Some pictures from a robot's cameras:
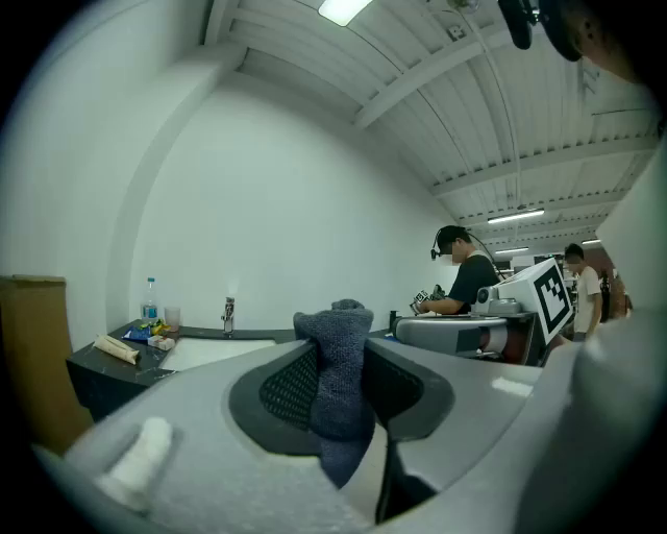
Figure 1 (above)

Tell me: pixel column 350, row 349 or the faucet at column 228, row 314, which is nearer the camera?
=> Pixel column 350, row 349 is closest.
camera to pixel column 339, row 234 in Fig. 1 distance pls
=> 1104 millimetres from the camera.
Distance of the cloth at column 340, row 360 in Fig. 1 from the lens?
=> The cloth at column 340, row 360 in Fig. 1 sits about 86 millimetres away.
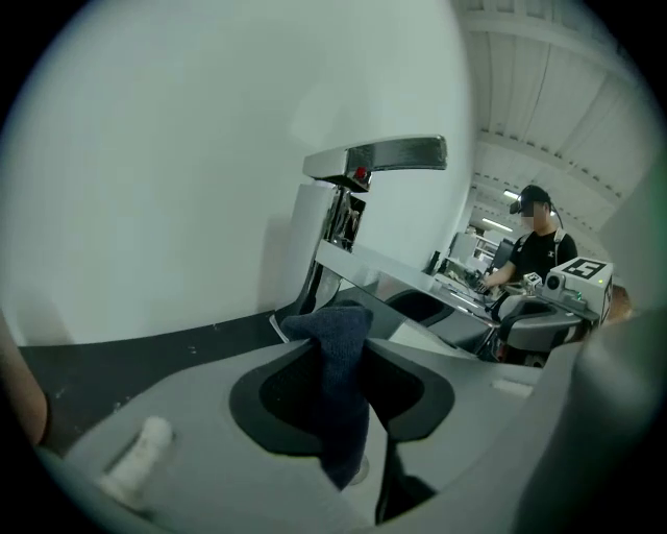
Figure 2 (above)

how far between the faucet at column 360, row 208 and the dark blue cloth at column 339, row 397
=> 138 millimetres or so.
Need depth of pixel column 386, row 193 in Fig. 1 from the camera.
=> The depth is 1477 millimetres.
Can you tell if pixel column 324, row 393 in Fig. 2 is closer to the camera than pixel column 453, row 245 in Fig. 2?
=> yes
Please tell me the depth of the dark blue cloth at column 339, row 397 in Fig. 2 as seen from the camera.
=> Roughly 89 millimetres from the viewpoint.
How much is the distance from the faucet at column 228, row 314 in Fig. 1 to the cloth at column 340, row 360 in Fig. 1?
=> Somewhere around 744 millimetres.
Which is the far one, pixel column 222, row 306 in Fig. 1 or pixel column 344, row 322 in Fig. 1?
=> Pixel column 222, row 306 in Fig. 1, by depth.
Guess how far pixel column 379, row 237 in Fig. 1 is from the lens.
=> About 1352 millimetres.
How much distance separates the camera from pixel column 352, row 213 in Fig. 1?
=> 1194 millimetres.
